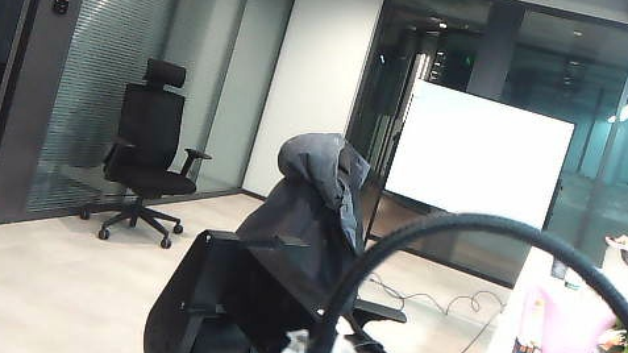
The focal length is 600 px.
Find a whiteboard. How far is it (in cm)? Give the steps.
Position in the image: (478, 156)
Edge pixels: (401, 136), (555, 180)
Size in pixels = √((555 - 401)² + (180 - 136)²) = 160 px
Real size ≈ 80.1 cm
Distance = focal length · real size / size in pixels = 600 · 80.1 / 160 = 300.4 cm
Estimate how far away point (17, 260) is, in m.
2.65
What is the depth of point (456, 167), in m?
3.04
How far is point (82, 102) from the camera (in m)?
3.26
